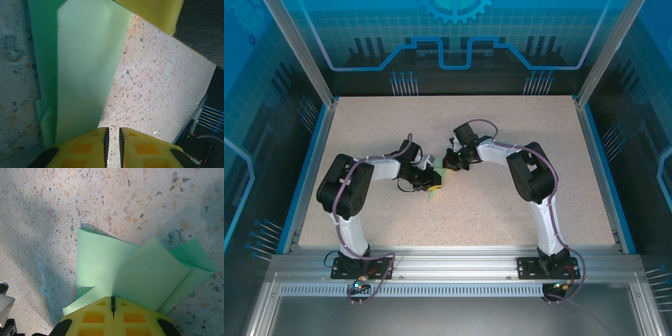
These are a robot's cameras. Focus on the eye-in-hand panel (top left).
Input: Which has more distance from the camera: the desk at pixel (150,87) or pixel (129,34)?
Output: desk at pixel (150,87)
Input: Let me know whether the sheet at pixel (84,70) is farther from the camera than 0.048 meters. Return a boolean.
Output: true
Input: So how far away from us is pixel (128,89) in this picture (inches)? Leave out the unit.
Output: 4.4
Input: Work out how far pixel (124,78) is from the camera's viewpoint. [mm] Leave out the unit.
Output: 101
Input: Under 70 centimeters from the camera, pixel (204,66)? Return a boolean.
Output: true
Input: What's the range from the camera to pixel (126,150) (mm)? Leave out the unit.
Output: 61
